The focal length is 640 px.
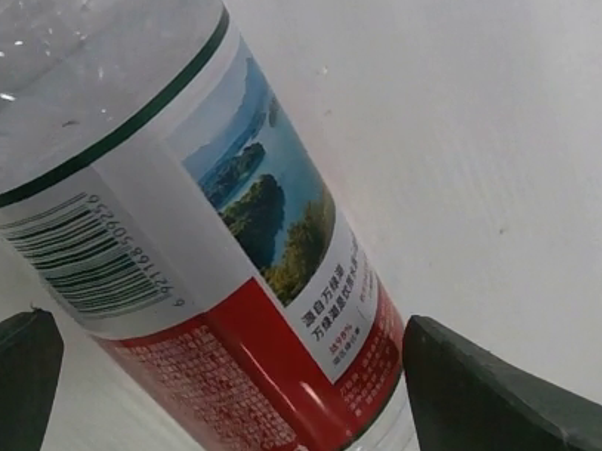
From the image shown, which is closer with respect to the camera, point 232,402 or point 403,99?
point 232,402

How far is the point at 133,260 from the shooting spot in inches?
4.57

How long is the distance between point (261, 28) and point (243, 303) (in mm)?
77

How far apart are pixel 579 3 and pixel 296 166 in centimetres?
12.0

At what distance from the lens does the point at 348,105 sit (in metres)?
0.183

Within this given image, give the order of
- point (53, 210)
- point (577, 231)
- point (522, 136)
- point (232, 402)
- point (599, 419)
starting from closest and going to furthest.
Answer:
point (599, 419) → point (53, 210) → point (232, 402) → point (522, 136) → point (577, 231)

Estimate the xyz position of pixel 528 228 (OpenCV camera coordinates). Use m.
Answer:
(0.078, 0.001, 0.230)

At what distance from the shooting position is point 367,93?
0.184 meters

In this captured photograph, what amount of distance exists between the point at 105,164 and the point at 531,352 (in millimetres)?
206

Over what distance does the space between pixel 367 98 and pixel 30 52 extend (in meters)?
0.097

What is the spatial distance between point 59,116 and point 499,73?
0.136 m

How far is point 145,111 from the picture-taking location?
0.353ft

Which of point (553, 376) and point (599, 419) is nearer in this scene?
point (599, 419)

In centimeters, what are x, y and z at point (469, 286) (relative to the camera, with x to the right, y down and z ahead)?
(5.9, 2.2, 23.1)

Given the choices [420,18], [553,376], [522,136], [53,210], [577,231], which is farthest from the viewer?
[553,376]

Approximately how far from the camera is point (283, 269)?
0.127 m

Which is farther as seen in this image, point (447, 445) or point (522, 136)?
point (522, 136)

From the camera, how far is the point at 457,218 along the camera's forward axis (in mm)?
216

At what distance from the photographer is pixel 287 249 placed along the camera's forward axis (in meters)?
0.127

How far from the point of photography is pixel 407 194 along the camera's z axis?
20.4 centimetres

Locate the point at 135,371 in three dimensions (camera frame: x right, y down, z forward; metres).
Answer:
(-0.036, 0.032, 0.136)

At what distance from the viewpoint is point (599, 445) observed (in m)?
0.076

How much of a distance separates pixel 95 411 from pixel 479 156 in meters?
0.145
